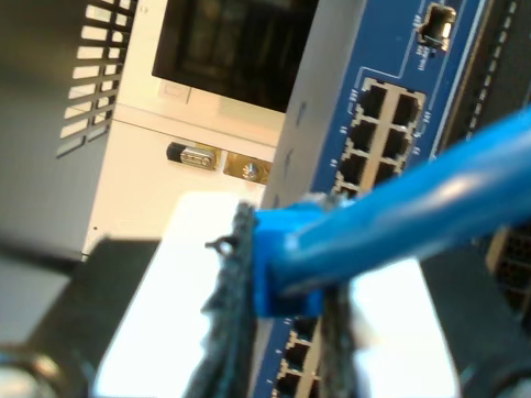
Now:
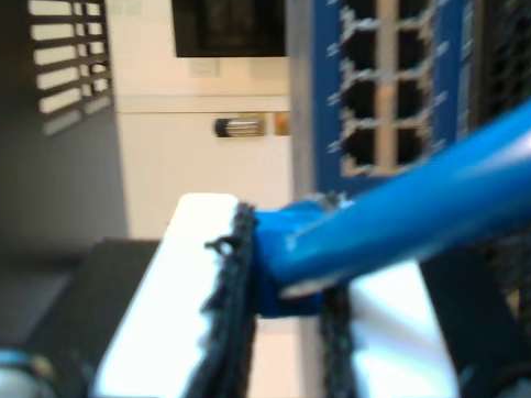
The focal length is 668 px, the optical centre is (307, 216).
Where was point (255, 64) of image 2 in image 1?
[223, 102]
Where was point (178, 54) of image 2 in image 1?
[154, 72]
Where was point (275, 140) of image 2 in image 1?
[222, 177]
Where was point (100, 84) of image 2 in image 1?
[103, 101]
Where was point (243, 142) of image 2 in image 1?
[193, 171]
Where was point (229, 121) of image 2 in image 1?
[185, 148]
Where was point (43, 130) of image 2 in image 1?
[60, 132]
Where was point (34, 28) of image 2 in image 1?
[80, 49]
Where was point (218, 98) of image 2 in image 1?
[180, 123]
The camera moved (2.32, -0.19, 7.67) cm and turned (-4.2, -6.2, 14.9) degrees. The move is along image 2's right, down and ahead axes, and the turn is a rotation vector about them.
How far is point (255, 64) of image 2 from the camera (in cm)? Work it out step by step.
In image 1: (223, 102)
Lens distortion: small
With the camera's turn undone = (223, 102) rotated by (4.2, 6.2, -14.9) degrees = (261, 69)
Parallax in x = 261 - 255 = 6 px, too small to triangulate
Depth ≈ 273.6 cm
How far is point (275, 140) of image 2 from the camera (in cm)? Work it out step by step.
In image 1: (222, 177)
Lens distortion: small
With the camera's turn undone = (222, 177) rotated by (4.2, 6.2, -14.9) degrees = (280, 142)
Parallax in x = 280 - 275 = 5 px, too small to triangulate
Depth ≈ 287.3 cm
